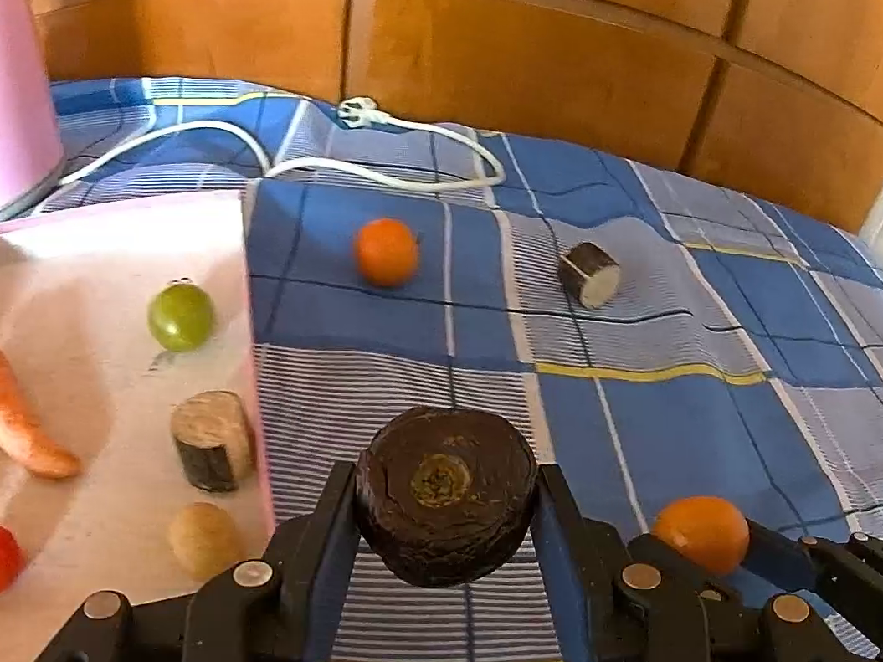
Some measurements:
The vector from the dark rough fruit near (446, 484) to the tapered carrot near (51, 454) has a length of 16.5 cm.
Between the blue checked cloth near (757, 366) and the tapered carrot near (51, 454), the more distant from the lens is the blue checked cloth.
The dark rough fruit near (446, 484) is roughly 3.7 cm across.
